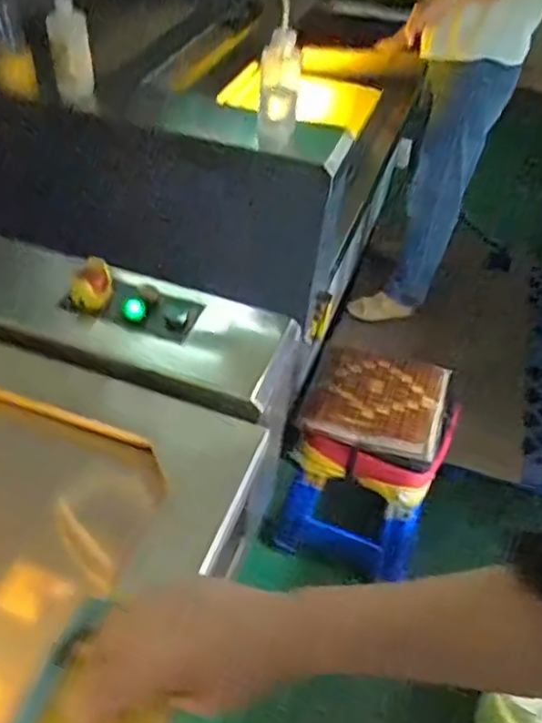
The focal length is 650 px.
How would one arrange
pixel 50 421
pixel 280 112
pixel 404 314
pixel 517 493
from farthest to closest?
pixel 404 314
pixel 517 493
pixel 280 112
pixel 50 421

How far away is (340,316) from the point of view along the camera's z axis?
7.918ft

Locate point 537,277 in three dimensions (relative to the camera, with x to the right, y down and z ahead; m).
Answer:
(0.976, -0.301, 2.526)

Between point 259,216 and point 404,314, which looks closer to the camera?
point 259,216

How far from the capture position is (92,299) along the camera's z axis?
2.782 ft

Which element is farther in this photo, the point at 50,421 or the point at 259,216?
the point at 259,216

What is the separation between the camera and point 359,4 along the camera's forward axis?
2.592 m

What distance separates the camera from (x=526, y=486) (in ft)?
6.136

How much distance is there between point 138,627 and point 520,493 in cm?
163.6

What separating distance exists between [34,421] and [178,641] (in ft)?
1.474

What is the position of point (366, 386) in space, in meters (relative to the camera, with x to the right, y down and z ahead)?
(0.216, 0.060, 1.508)

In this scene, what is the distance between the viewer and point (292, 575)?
5.391 feet

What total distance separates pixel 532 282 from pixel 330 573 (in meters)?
1.419

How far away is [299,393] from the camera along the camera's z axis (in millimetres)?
1461

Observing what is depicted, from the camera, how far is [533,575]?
39.6 centimetres

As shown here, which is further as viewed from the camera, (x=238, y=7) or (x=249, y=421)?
(x=238, y=7)

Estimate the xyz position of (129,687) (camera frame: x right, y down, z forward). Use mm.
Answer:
(-88, 204, 388)

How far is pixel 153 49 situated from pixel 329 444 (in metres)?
0.862

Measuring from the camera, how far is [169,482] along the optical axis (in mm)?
794

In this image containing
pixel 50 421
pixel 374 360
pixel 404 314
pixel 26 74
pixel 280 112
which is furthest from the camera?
pixel 404 314

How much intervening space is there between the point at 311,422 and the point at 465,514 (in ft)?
2.301

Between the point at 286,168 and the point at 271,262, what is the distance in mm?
330

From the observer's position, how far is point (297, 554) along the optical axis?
1679 mm
